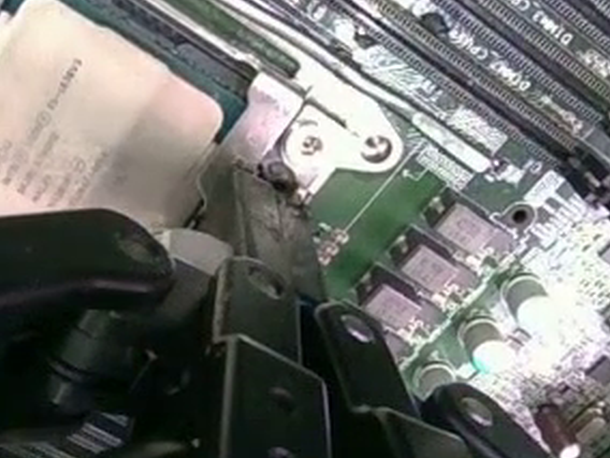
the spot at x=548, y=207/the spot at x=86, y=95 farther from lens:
The spot at x=548, y=207
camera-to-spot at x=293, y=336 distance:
4.5 in
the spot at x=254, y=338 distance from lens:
4.2 in
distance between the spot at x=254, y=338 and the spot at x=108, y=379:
0.8 in
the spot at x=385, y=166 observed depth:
6.4 in
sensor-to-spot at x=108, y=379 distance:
4.2 in
